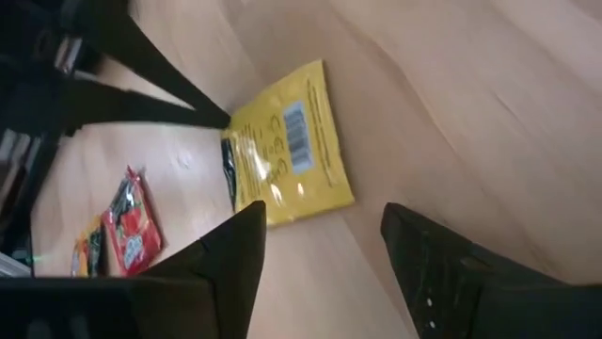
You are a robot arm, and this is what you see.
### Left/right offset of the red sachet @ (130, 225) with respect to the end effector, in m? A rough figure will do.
left: 0.14

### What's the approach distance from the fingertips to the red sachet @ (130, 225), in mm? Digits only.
103

